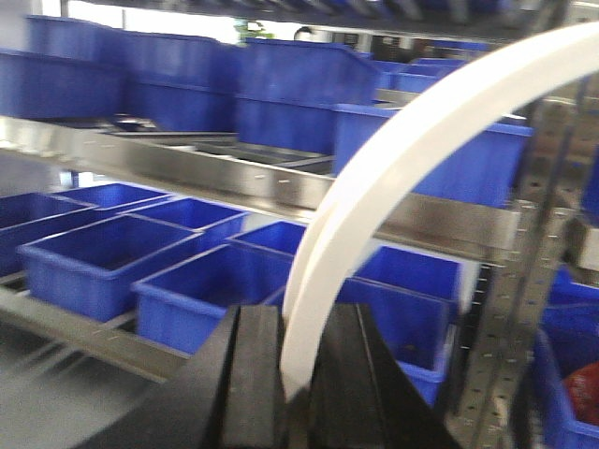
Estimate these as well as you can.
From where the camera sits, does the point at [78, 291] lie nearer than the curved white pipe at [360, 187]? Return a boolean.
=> false
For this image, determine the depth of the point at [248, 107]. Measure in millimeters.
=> approx. 1506 millimeters
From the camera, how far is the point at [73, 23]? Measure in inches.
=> approx. 63.6 inches
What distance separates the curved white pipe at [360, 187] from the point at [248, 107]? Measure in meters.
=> approx. 1.461 meters
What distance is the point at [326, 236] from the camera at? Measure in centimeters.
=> approx. 8.8 centimeters
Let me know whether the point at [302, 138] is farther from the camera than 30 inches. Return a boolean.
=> true
